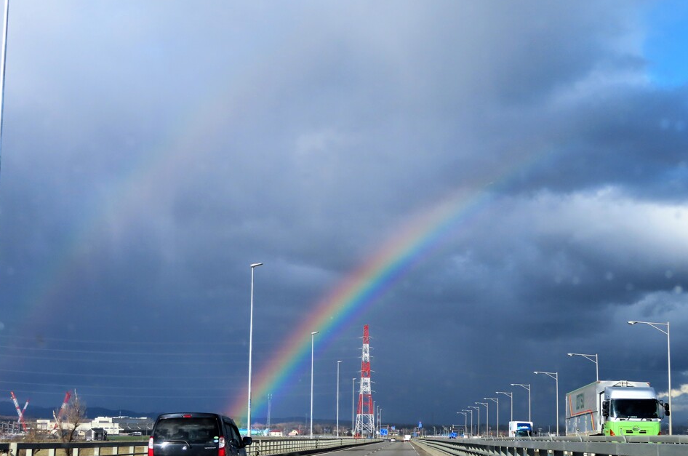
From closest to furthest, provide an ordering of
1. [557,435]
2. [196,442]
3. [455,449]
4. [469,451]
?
1. [196,442]
2. [469,451]
3. [455,449]
4. [557,435]

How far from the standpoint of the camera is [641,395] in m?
53.1

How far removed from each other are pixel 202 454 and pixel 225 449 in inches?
22.7

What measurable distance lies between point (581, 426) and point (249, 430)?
25.7 m

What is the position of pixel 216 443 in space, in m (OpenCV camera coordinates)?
(-3.08, 5.20, 19.84)

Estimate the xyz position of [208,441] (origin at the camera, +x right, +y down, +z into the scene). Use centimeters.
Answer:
(-327, 515, 1981)

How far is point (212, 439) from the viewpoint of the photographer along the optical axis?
65.1ft

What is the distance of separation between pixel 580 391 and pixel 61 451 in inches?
1657

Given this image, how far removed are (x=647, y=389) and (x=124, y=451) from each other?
36.6 meters

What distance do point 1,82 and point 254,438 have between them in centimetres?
3440

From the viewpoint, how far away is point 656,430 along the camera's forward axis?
52173 millimetres

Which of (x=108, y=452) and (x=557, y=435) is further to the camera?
(x=557, y=435)

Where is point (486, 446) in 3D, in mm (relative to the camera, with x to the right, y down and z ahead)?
(4933, 7533, 28442)

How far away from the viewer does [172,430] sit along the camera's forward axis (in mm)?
19971

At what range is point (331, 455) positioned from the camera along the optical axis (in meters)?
66.7

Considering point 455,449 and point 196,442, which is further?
point 455,449

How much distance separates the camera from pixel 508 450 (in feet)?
74.9

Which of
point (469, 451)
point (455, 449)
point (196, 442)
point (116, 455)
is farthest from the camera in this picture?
point (455, 449)

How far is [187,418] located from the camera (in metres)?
20.1

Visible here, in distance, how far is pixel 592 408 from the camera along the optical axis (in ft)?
186

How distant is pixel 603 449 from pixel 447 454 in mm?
43907

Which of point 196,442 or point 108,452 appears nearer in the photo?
point 196,442

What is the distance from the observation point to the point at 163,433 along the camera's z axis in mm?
19969
